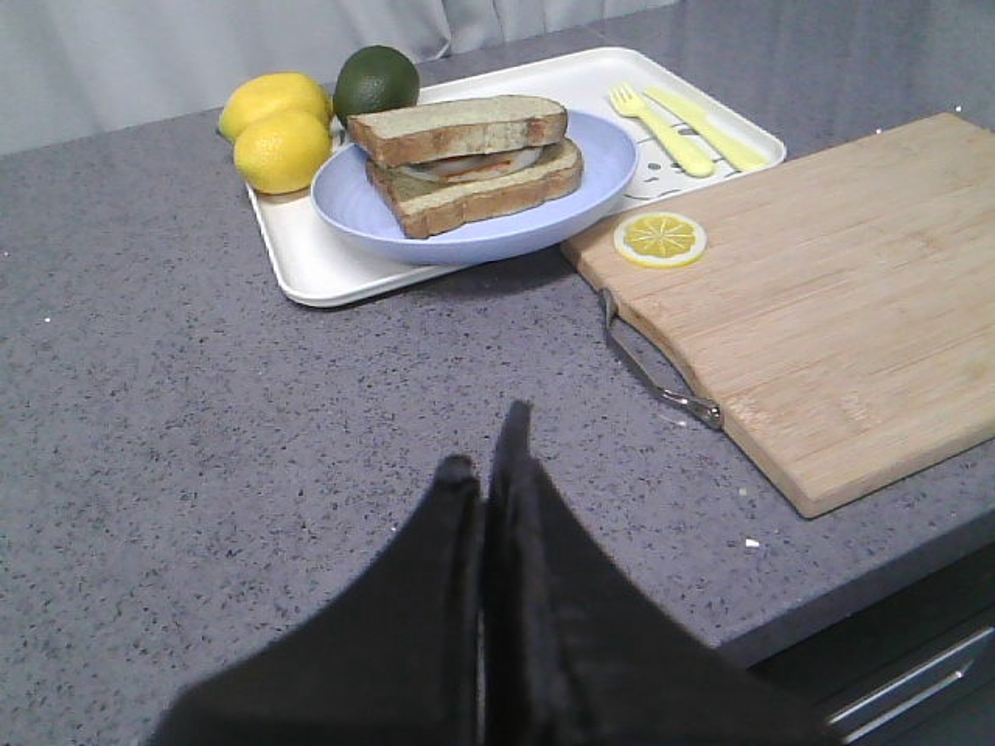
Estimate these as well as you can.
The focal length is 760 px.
What length does the sandwich at x=451, y=163 have?
[A] 14.1 cm [B] 21.7 cm
Answer:
[A]
